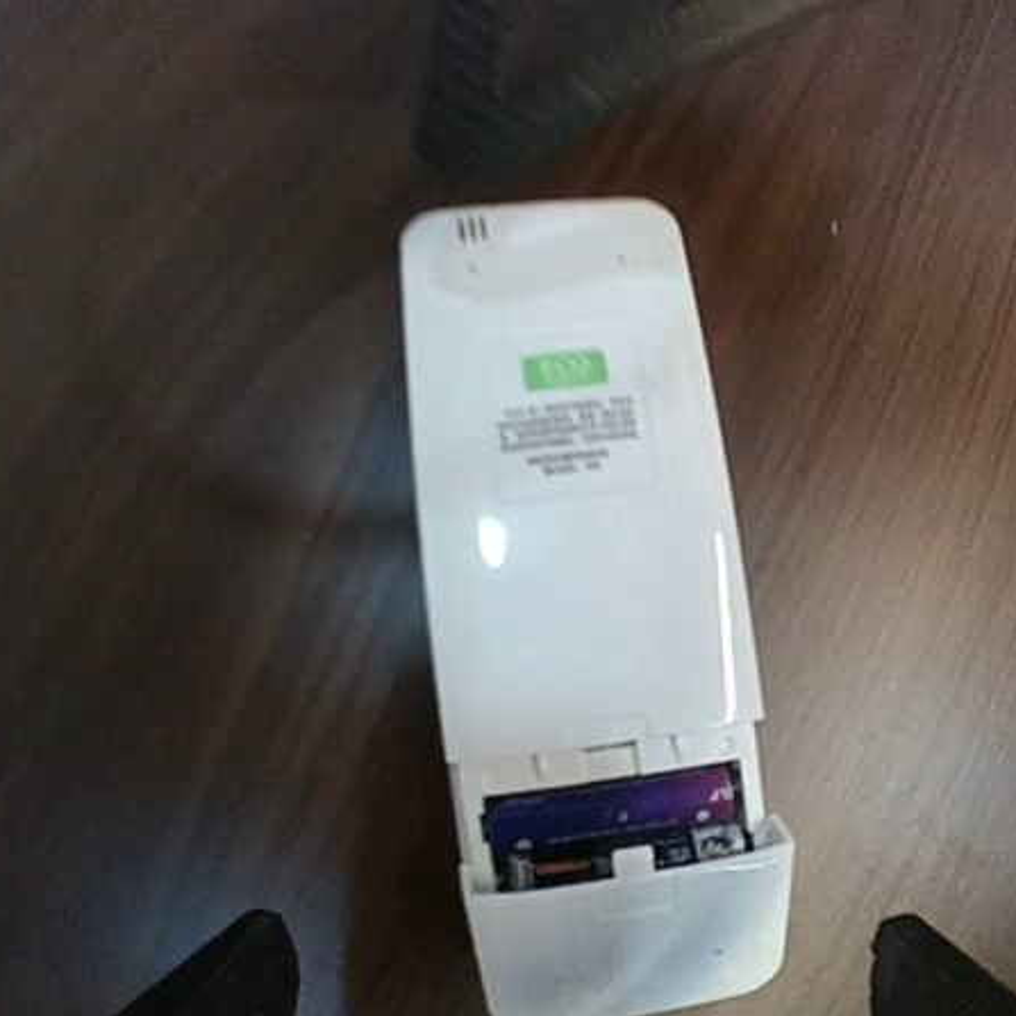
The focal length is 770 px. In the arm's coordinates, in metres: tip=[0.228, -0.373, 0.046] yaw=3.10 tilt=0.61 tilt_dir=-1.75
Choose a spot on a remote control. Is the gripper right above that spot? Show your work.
Remote control: at (578, 571)
Where the gripper would land: (569, 925)
Error right in the picture ≈ 0.002 m
Error up in the picture ≈ 0.058 m
Picture right, in the arm's axes = (cos(yaw), sin(yaw)) = (cos(3.10), sin(3.10)) = (-0.999, 0.042)
Picture up, in the arm's axes = (-sin(yaw), cos(yaw)) = (-0.042, -0.999)
Move = error right * picture right + error up * picture up = 0.002 * (-0.999, 0.042) + 0.058 * (-0.042, -0.999) = (-0.004, -0.058) m
Goal = tip + move = (0.228, -0.373) + (-0.004, -0.058) = (0.224, -0.431) m
Length of the move = sqrt((-0.004)^2 + (-0.058)^2) = 0.058 m
Lined up (within 0.02 m)? 0.058 >= 0.02, so no
